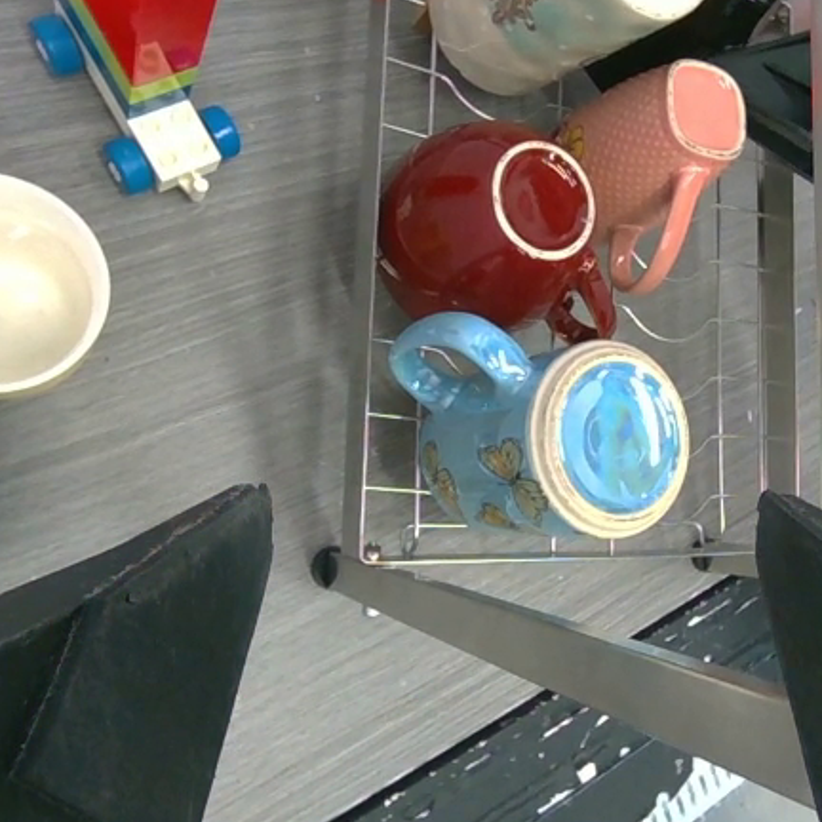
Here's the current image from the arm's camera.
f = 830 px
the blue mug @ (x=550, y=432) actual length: 12.4 centimeters
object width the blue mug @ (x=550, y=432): 7.8 centimeters
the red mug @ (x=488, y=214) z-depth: 36.8 centimeters
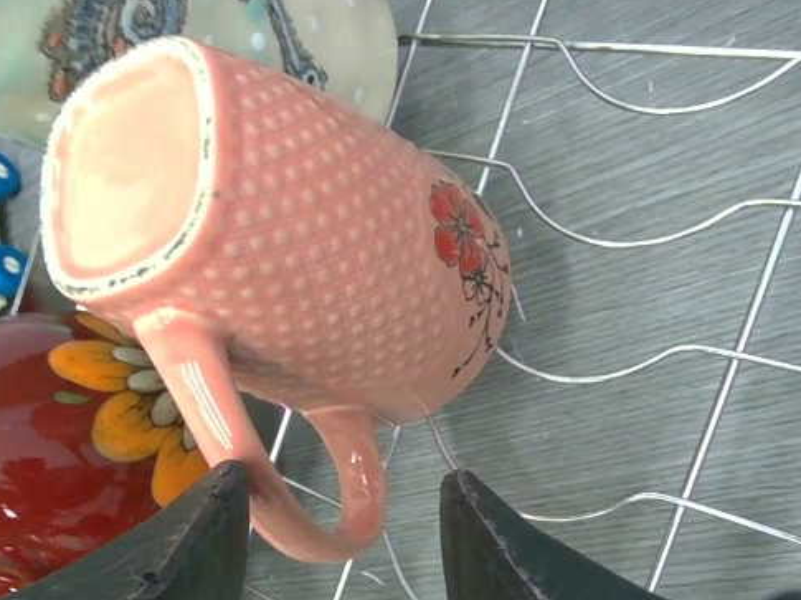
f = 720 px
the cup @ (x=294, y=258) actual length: 10.5 centimeters
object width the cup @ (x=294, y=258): 6.7 centimeters
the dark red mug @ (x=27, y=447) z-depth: 19.5 centimeters
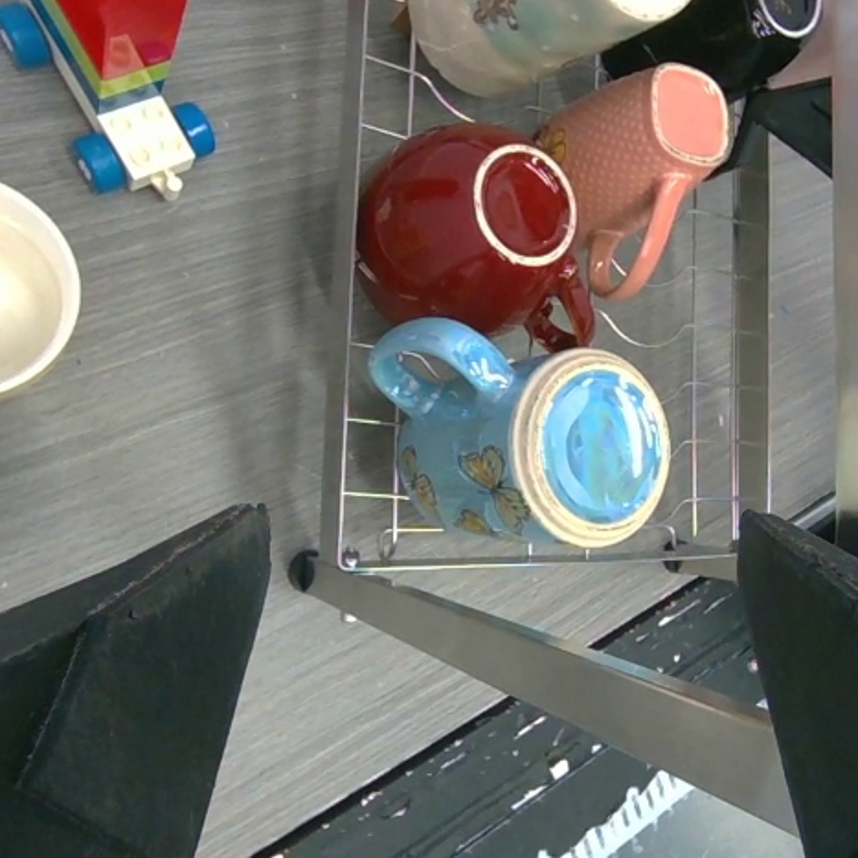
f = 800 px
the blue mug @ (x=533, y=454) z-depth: 31.7 centimeters
